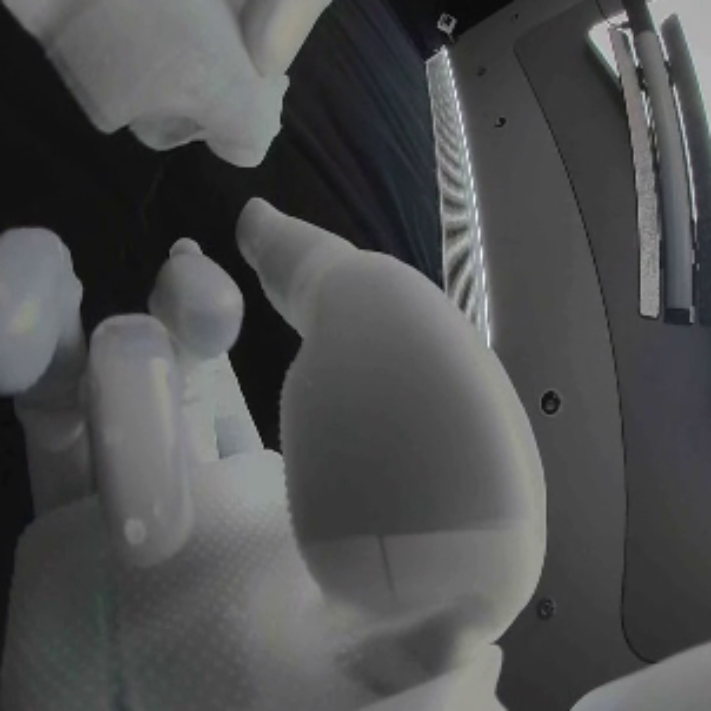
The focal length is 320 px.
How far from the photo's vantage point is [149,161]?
0.454 meters

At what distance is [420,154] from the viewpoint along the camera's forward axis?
5.708ft

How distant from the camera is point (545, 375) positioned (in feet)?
4.153

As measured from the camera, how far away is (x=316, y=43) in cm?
101.1

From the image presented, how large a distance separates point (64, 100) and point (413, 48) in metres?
2.701

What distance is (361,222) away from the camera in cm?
110.1

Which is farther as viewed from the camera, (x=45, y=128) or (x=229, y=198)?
(x=229, y=198)

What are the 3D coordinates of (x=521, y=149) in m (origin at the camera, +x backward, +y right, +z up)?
(-1.571, 0.998, 0.886)

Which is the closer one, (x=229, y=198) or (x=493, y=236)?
(x=229, y=198)

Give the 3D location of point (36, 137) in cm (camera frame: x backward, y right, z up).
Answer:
(-27.1, -49.0, 27.1)

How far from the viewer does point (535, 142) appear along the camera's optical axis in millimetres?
1513

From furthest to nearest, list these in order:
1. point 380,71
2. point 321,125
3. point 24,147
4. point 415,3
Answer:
1. point 415,3
2. point 380,71
3. point 321,125
4. point 24,147

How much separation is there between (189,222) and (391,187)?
103.4cm

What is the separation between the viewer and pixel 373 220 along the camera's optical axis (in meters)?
1.177

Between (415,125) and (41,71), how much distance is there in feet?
6.310

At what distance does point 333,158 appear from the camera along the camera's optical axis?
1003 millimetres

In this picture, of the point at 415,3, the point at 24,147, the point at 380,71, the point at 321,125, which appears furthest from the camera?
the point at 415,3

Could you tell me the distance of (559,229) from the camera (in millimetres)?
1351

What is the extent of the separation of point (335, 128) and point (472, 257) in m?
0.957

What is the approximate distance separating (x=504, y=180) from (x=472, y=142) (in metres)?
0.384

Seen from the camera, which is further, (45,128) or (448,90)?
(448,90)

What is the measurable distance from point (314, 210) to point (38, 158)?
28.03 inches

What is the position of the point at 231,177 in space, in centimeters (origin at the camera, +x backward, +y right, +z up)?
(-62.2, -26.8, 32.1)
